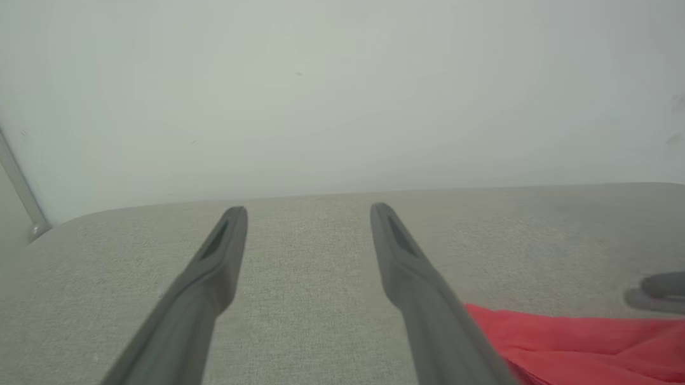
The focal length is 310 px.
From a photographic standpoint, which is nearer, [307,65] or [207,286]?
[207,286]

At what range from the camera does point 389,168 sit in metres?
0.650

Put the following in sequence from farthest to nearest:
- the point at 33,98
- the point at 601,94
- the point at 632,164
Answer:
1. the point at 632,164
2. the point at 601,94
3. the point at 33,98

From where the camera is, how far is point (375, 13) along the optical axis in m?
0.515

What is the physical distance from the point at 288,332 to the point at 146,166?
1.664 ft

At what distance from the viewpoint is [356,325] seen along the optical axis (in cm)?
26.0

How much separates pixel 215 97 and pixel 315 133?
193 mm

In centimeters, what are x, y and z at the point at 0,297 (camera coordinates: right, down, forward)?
(-35.6, 10.9, 28.6)

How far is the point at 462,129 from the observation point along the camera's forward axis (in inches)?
24.79

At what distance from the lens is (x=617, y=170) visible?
0.726m

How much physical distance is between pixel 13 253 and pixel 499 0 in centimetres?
99.4

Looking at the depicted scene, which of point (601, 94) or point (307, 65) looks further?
point (601, 94)

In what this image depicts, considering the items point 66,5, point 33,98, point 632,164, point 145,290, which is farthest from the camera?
point 632,164

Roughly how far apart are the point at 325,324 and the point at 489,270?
176 mm

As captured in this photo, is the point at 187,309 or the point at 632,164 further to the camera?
the point at 632,164

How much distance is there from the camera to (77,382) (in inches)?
8.23

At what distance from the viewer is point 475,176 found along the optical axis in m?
0.686

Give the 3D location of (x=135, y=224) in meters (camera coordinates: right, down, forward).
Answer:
(-0.281, 0.044, 0.403)

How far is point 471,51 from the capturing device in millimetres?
562

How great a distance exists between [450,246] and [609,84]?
0.563 meters

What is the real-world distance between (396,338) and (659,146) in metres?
0.847

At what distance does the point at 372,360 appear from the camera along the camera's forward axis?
235 millimetres

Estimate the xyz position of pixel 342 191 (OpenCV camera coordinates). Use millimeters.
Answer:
(0, -2, 663)
